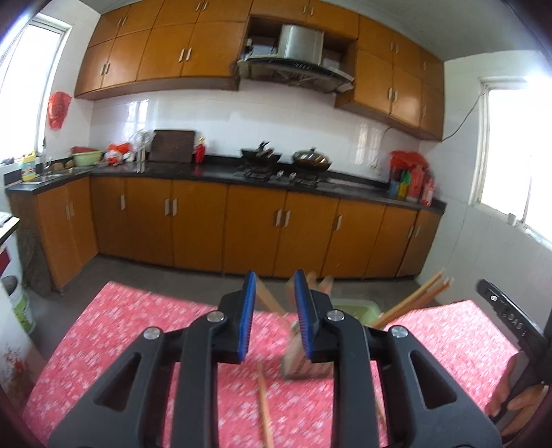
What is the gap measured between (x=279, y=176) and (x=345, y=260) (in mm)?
799

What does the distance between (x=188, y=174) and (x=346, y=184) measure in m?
1.303

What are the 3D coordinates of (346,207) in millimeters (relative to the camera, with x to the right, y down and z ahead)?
(489, -118, 1400)

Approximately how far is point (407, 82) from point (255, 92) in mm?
1365

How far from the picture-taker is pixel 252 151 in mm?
1383

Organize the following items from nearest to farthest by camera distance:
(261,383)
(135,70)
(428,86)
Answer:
(261,383), (135,70), (428,86)

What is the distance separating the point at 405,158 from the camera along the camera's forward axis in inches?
67.14

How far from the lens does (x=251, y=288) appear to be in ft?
0.331

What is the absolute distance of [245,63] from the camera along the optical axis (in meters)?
1.132

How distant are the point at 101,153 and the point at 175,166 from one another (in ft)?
2.948

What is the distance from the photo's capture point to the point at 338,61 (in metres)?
1.477

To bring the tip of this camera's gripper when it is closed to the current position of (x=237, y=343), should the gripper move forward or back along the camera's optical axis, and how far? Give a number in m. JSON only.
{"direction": "back", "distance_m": 0.063}

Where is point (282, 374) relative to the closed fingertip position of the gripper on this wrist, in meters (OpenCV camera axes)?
(0.011, 0.215, 0.161)

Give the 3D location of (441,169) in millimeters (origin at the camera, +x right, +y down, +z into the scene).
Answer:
(1612, -547, 1545)

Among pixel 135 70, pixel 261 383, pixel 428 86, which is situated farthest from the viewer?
pixel 428 86

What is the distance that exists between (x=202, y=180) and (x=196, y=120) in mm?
740

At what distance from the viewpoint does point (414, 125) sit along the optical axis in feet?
4.657

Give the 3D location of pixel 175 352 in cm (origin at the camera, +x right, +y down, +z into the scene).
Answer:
(-3.9, 4.9, 6.4)

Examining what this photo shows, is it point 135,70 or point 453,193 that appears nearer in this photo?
point 135,70

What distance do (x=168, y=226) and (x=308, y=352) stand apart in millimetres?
1444

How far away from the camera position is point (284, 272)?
153.5cm

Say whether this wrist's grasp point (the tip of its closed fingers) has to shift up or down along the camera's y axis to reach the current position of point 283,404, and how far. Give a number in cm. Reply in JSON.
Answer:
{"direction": "down", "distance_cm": 24.0}

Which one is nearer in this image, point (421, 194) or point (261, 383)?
point (261, 383)

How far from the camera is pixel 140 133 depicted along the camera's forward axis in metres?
1.422

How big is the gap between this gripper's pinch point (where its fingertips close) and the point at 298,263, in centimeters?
142.3

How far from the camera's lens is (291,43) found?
1.157 metres

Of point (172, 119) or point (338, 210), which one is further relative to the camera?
point (172, 119)
